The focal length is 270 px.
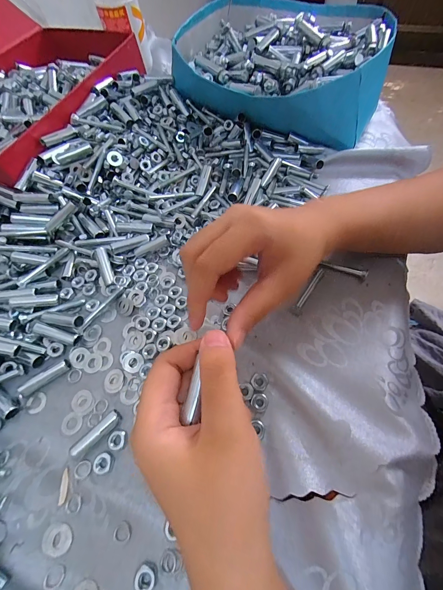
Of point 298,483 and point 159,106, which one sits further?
point 159,106

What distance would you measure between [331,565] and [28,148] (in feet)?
1.49

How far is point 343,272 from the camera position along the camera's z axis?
26.9cm

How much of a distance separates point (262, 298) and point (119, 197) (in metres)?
0.24

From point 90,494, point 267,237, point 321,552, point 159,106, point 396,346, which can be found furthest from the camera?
point 159,106

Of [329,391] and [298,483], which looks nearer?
[298,483]

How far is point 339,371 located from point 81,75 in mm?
494

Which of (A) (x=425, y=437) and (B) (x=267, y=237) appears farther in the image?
(A) (x=425, y=437)

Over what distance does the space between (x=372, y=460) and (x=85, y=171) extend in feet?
1.26

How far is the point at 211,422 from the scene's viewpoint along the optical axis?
133 mm

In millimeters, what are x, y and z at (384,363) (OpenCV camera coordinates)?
(137, 56, 229)

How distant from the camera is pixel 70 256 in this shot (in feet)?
0.97

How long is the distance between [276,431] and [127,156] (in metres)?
0.34

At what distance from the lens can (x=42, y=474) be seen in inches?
8.67

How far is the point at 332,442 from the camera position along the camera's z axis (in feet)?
0.68

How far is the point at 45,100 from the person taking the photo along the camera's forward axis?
1.148 ft

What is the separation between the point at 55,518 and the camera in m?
0.21

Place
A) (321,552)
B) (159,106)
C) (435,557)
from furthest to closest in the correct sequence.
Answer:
(159,106) → (435,557) → (321,552)

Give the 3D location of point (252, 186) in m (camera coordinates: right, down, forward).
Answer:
(0.037, -0.129, 0.309)

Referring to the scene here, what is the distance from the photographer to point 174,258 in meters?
0.29

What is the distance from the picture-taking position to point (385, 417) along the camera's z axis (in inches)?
8.26

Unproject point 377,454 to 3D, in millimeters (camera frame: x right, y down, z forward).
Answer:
(113, 114, 202)

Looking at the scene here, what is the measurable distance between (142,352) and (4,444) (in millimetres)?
121
